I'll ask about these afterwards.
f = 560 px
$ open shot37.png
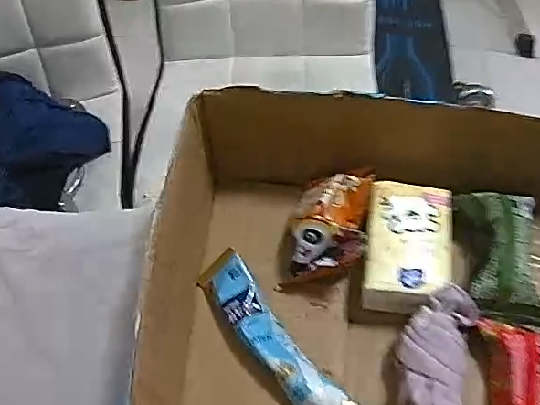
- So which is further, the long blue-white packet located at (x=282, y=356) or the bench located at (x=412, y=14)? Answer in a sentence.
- Depth comparison of the long blue-white packet located at (x=282, y=356) and the bench located at (x=412, y=14): the farther is the bench.
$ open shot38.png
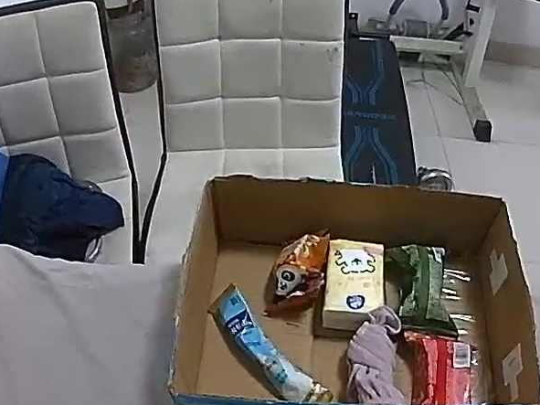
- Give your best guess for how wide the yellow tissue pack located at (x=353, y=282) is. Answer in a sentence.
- From the image, the width of the yellow tissue pack located at (x=353, y=282) is estimated at 6.4 centimeters.
